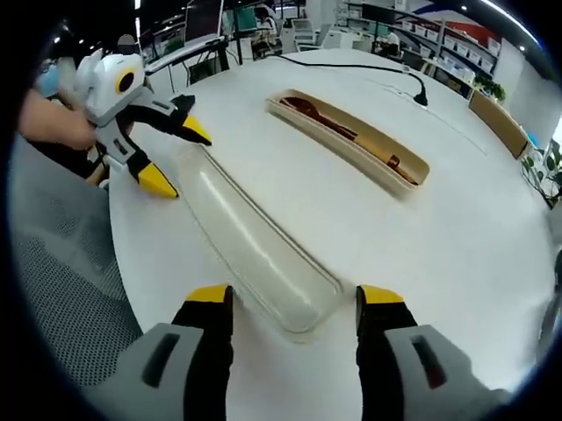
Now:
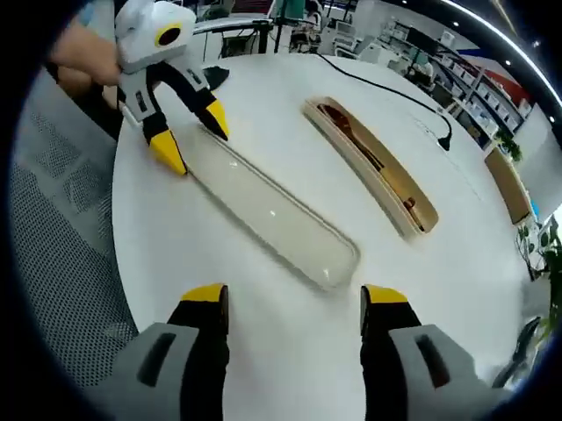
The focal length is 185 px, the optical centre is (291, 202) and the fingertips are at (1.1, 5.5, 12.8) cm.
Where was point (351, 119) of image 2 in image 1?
[316, 102]
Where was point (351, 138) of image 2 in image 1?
[318, 118]
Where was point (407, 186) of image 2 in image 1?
[387, 146]
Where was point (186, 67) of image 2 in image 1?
[150, 100]
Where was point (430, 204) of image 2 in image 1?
[417, 157]
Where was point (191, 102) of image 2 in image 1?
[167, 126]
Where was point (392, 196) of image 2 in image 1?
[372, 160]
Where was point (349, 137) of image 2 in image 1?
[316, 118]
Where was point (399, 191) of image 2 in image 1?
[380, 153]
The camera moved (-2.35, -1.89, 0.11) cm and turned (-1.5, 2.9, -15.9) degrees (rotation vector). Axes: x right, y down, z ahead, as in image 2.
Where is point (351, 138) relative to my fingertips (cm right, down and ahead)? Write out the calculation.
In image 1: (318, 118)
Lens distortion: too large to triangulate
Depth ≈ 21.4 cm
Right of the camera ≈ 7.5 cm
Down from the camera ≈ -8.1 cm
From the fingertips = (right, down, depth) - fingertips = (7.5, -8.1, 21.4) - (1.1, 5.5, 12.8) = (6.4, -13.6, 8.6) cm
Between the fingers? no
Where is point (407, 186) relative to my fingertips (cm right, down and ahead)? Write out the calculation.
In image 1: (387, 146)
Lens distortion: too large to triangulate
Depth ≈ 18.6 cm
Right of the camera ≈ 13.5 cm
Down from the camera ≈ -1.9 cm
From the fingertips = (right, down, depth) - fingertips = (13.5, -1.9, 18.6) - (1.1, 5.5, 12.8) = (12.4, -7.4, 5.8) cm
Between the fingers? no
